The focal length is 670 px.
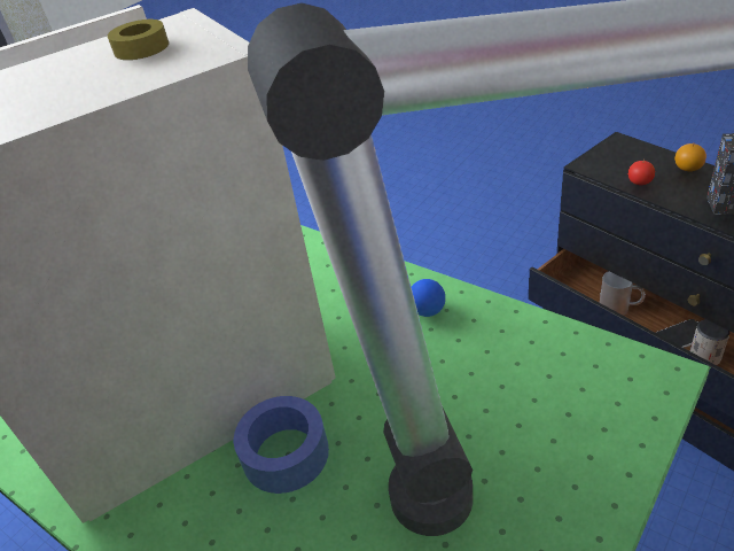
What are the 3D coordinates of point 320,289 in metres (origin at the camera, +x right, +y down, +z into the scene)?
(-0.075, 0.023, 1.091)

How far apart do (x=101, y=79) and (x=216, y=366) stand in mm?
347

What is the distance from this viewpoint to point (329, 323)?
3.379 ft

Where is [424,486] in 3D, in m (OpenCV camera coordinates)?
(0.060, 0.217, 0.692)

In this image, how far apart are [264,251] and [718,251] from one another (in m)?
1.21

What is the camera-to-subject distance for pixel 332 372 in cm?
93.3

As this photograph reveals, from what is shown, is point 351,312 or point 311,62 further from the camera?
point 351,312

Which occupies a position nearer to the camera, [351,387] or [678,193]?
[351,387]

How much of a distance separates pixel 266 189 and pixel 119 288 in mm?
181

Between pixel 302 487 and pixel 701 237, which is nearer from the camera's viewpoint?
pixel 302 487

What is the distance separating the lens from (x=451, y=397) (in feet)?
2.94

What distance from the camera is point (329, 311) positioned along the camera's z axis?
3.443 ft

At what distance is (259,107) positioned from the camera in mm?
662

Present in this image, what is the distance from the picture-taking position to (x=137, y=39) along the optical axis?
2.114 feet

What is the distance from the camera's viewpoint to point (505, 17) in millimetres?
441

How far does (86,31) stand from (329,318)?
0.51 meters

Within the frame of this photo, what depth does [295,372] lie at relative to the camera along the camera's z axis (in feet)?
2.91
